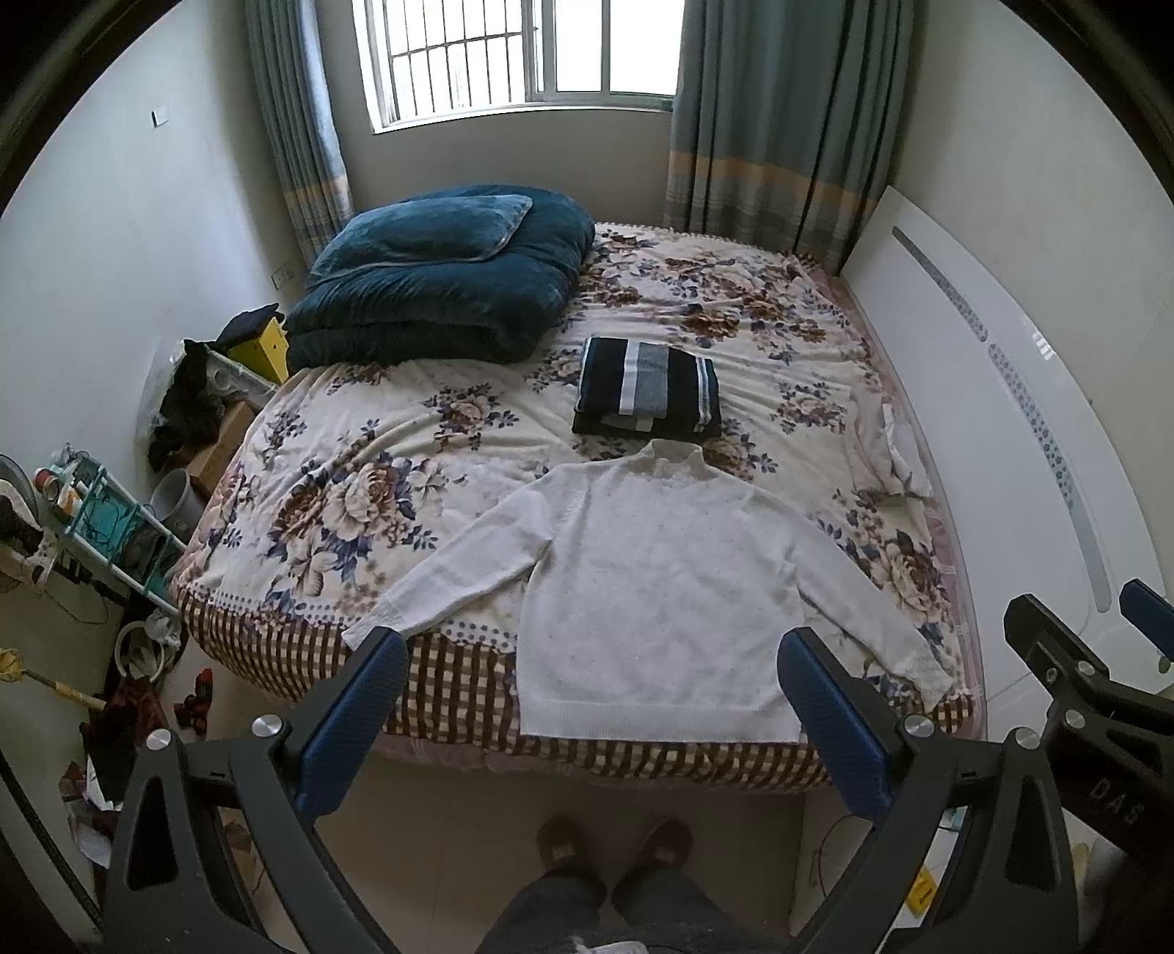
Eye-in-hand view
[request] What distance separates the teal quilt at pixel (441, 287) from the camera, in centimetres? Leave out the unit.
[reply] 93.8
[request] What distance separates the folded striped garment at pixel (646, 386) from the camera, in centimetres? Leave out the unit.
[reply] 92.5
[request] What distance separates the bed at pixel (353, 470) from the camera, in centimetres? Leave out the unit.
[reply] 87.3
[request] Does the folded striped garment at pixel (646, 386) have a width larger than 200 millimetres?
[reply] Yep
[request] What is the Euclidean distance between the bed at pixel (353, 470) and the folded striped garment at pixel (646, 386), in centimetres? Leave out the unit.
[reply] 65.4
